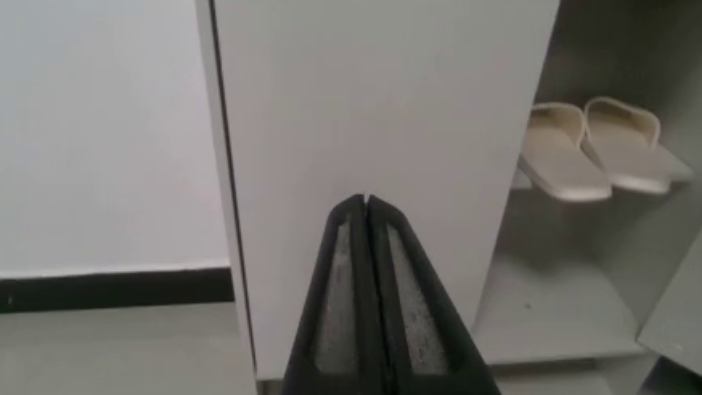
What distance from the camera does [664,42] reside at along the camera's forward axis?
53.0 centimetres

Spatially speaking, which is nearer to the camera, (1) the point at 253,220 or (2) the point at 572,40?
(1) the point at 253,220

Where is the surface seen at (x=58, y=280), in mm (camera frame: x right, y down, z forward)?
(-376, 106, 655)

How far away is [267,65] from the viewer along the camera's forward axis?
0.315 metres

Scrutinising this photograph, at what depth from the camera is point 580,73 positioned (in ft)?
1.994

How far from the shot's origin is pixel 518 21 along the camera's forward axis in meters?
0.328

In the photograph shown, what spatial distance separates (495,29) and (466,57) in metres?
0.022

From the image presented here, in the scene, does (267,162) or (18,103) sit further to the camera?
(18,103)

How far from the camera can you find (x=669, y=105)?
51.9 centimetres

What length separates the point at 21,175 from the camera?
0.582 m

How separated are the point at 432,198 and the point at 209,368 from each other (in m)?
0.395

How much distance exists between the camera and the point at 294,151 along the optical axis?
351 mm

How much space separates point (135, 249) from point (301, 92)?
1.400 ft

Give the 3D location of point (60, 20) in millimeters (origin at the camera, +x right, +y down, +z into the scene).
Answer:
(-278, -169, 503)

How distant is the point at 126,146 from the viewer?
581 millimetres

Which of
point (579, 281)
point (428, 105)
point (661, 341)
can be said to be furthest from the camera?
point (579, 281)

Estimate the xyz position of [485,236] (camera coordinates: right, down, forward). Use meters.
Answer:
(0.106, 0.032, 0.423)

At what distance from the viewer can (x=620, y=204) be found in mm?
591

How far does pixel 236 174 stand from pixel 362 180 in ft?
0.283

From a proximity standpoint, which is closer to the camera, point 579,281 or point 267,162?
point 267,162

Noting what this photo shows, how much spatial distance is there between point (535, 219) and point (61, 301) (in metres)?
0.626

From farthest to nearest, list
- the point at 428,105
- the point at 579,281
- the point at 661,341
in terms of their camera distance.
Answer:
the point at 579,281 → the point at 661,341 → the point at 428,105

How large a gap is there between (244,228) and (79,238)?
0.367 m
